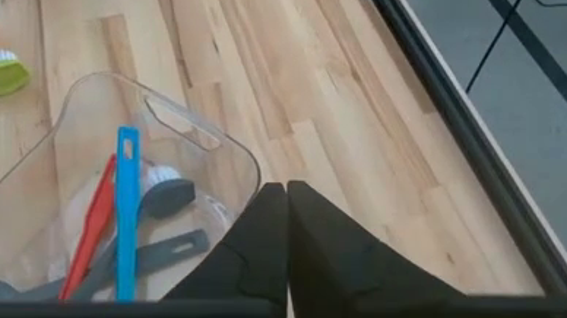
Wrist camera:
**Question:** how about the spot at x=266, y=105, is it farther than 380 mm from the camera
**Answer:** Yes.

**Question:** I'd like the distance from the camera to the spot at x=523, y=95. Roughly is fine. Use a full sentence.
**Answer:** The spot at x=523, y=95 has a depth from the camera of 1603 mm.

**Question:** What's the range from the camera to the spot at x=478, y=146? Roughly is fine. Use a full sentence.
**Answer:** The camera sees the spot at x=478, y=146 at a depth of 479 mm.

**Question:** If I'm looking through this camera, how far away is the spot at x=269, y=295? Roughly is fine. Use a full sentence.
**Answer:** In camera coordinates, the spot at x=269, y=295 has a depth of 60 mm.

